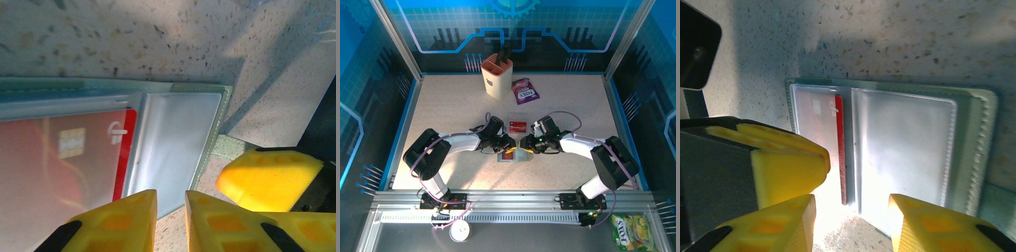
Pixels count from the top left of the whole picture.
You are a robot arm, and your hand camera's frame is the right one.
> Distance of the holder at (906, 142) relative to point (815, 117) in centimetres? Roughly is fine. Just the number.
7
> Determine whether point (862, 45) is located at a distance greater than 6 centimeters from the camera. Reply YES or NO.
YES.
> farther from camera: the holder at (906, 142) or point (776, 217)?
holder at (906, 142)
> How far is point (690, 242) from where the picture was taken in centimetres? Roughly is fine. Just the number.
10
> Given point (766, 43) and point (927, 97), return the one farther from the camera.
point (766, 43)
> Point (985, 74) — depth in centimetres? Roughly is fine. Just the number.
8
